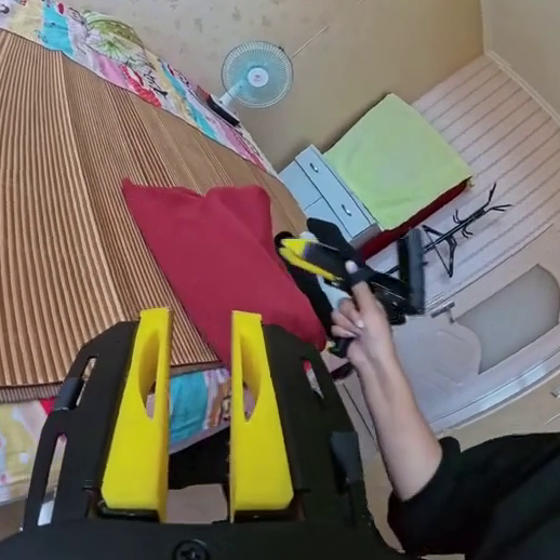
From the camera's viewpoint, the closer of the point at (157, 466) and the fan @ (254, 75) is the point at (157, 466).
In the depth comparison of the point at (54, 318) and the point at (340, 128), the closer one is the point at (54, 318).
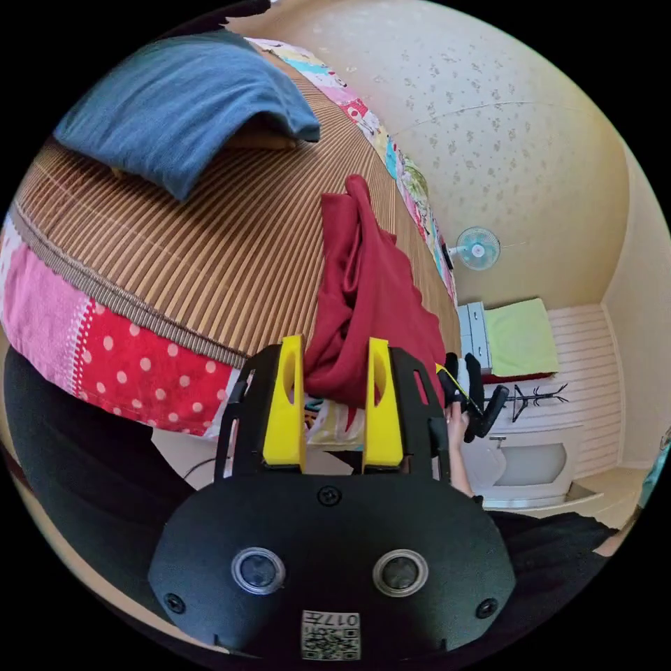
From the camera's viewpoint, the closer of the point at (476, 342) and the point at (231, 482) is the point at (231, 482).
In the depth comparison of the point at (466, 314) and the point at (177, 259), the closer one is the point at (177, 259).
